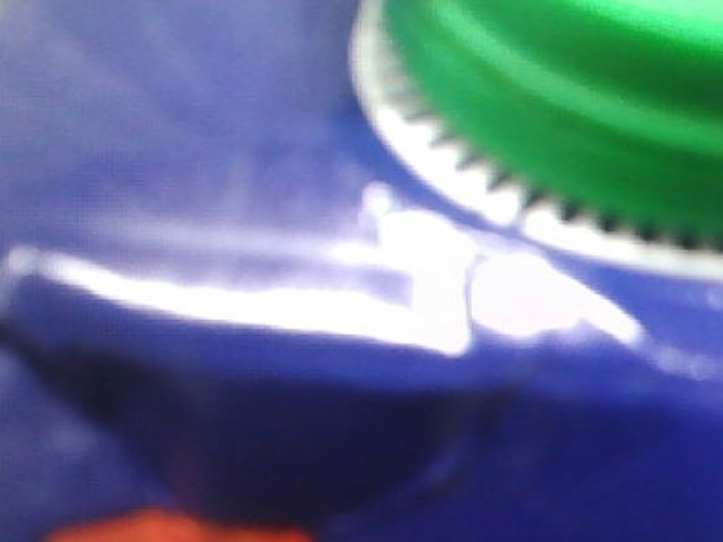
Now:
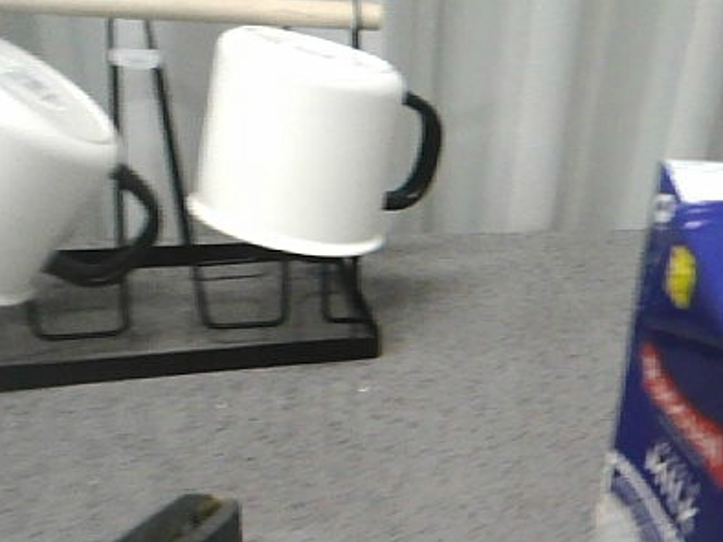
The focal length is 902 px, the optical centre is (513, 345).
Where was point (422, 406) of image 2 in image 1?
hidden
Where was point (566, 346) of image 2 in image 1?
hidden
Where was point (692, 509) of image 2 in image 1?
out of view
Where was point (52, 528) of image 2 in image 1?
out of view
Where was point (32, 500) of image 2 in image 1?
out of view
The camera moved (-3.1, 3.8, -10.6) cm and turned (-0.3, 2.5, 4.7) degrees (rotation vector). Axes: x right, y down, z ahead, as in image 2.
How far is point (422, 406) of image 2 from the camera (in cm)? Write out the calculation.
In image 1: hidden, so can't triangulate
Depth by eye ≈ 47.7 cm
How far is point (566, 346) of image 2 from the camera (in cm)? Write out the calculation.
In image 1: hidden, so can't triangulate
Depth by eye ≈ 55.1 cm
